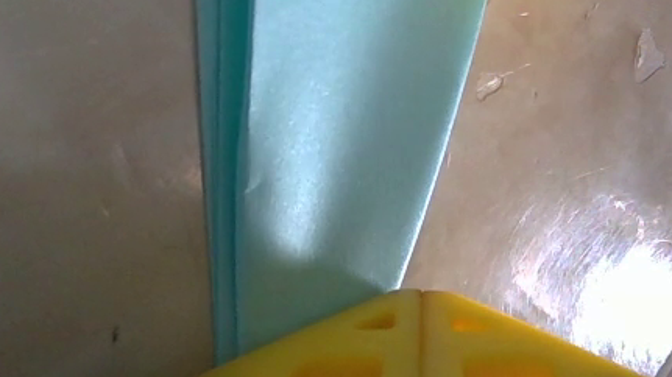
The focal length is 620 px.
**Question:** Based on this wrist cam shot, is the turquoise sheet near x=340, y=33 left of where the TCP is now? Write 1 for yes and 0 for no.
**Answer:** 1

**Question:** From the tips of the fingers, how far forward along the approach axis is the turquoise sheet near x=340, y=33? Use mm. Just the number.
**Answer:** 8

